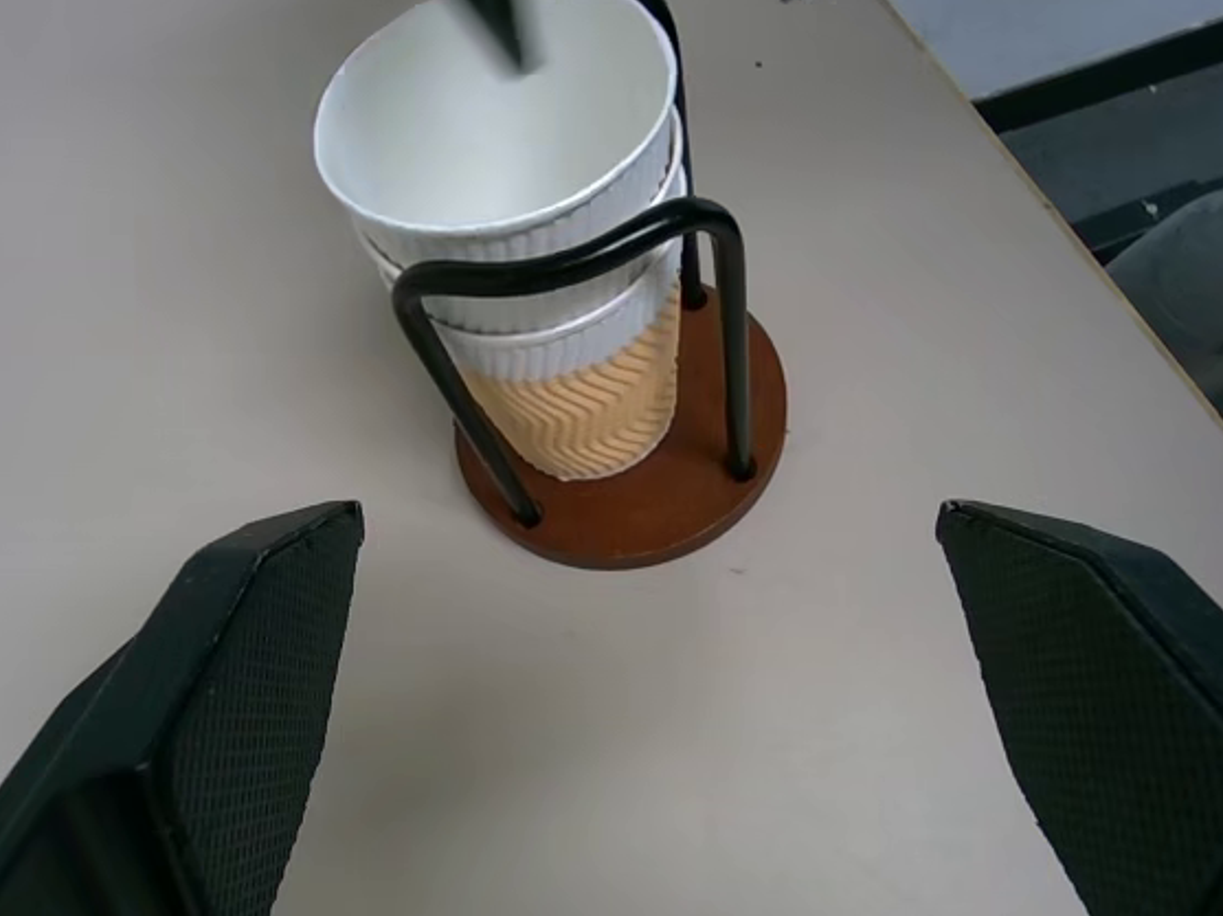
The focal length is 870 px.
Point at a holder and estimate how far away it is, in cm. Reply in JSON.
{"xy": [659, 510], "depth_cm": 24.5}
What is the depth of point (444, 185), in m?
0.19
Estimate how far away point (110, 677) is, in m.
0.06
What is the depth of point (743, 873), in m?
0.21
